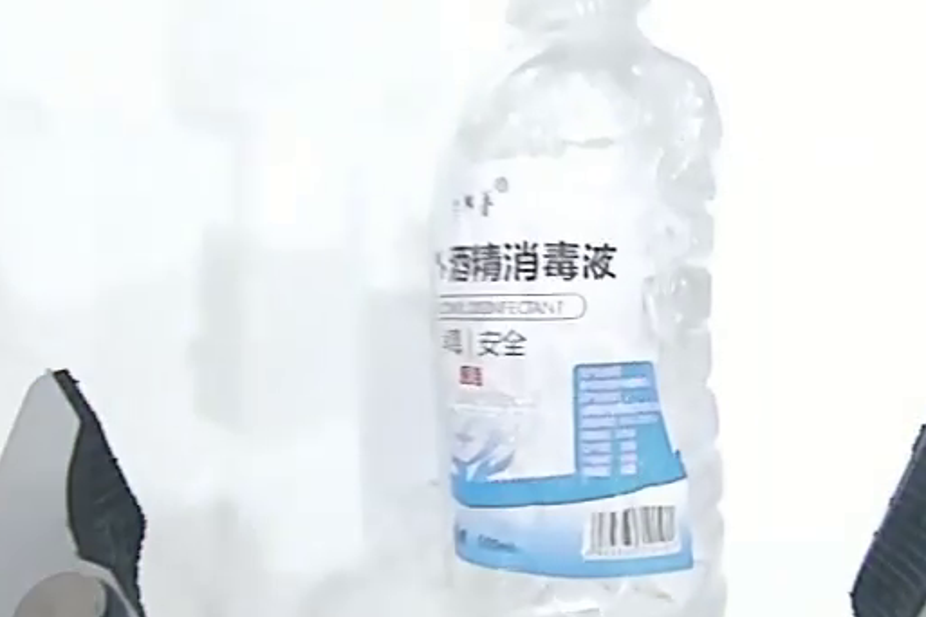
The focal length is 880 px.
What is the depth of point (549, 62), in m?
0.187
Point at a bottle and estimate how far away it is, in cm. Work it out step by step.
Position in the image: (573, 291)
Edges: (437, 316), (708, 313)
Apparent span = sqrt((708 - 437)^2 + (316 - 313)^2) = 271 px
Real span ≈ 6.1 cm
Distance from the camera = focal length * real span / apparent span = 880 * 6.1 / 271 = 19.8 cm
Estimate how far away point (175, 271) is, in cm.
22.5
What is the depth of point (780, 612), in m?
0.266
